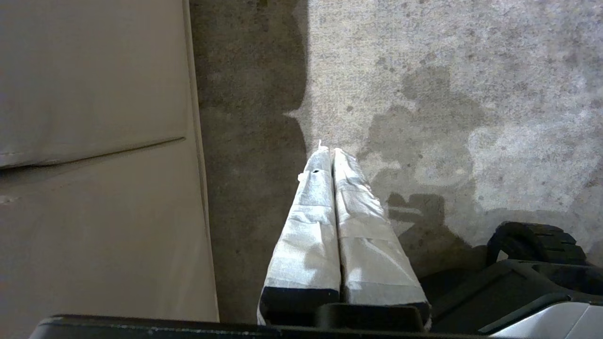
the beige panel near (x=93, y=141) vs the point at (x=241, y=231) nearer camera	beige panel near (x=93, y=141)
less depth (the point at (x=182, y=160) vs the point at (x=288, y=30))	point at (x=182, y=160)
camera-to-point at (x=449, y=299) distance (centimeters)	35.8
